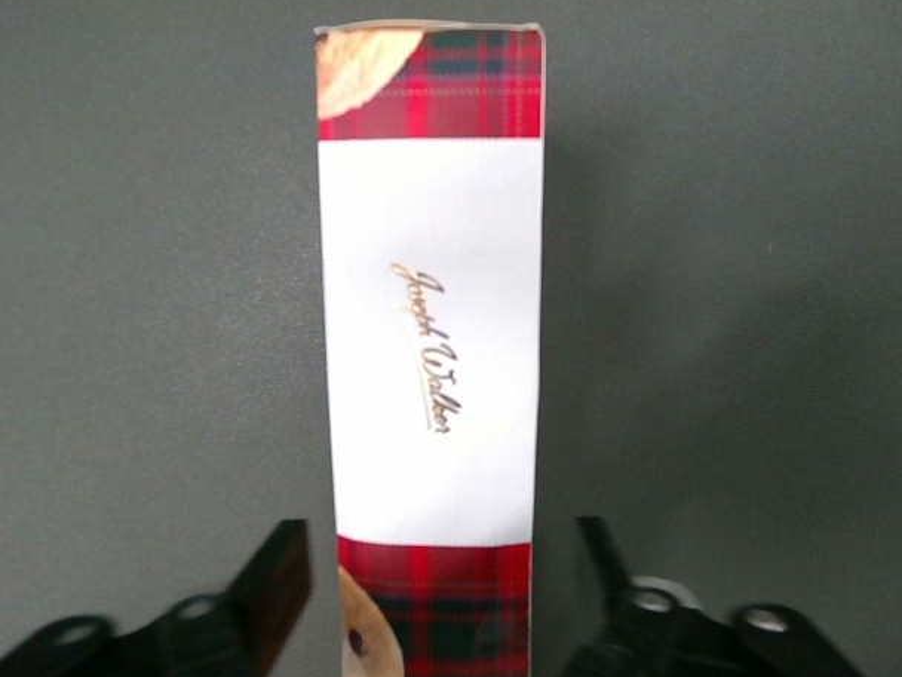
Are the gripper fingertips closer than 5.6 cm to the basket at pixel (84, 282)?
No basket in view, so I can't say.

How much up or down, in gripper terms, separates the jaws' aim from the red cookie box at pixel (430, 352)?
You need 6.1 cm up.

